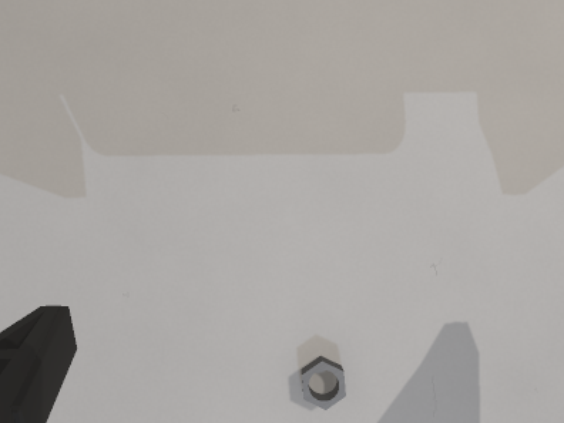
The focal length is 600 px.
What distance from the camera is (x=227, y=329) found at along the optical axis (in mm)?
143

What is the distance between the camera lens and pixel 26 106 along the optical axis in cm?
14.1

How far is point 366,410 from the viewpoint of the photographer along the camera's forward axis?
14.4 cm

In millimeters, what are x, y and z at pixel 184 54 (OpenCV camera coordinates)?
(-24, -38, 141)

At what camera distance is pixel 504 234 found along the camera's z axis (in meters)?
0.14

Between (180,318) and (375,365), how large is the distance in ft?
0.16

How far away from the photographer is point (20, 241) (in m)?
0.14

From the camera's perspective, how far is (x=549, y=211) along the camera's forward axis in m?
0.14

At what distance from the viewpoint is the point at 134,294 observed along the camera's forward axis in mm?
143

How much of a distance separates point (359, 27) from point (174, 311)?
0.08 m

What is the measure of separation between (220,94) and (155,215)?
33 millimetres

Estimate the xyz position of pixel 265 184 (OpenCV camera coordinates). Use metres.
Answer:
(-0.004, -0.007, 0.142)

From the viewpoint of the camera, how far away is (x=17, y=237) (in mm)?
142
